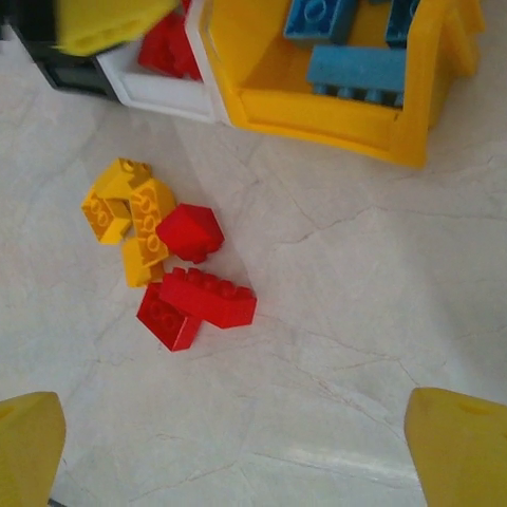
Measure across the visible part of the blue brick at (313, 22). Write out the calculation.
Actual size ~ 3.7 cm
Edge pixels: (287, 22), (353, 22)
Size in the image = 353 - 287 = 66 px
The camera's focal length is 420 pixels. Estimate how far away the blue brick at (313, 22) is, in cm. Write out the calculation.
Distance from the camera = focal length * actual size / size in the image = 420 * 3.7 / 66 = 23.5 cm
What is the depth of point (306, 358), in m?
0.260
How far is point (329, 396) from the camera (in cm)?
25.0
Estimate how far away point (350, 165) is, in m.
0.246
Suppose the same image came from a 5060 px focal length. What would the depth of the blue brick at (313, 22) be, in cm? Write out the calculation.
Distance from the camera = focal length * actual size / size in the image = 5060 * 3.7 / 66 = 283.7 cm
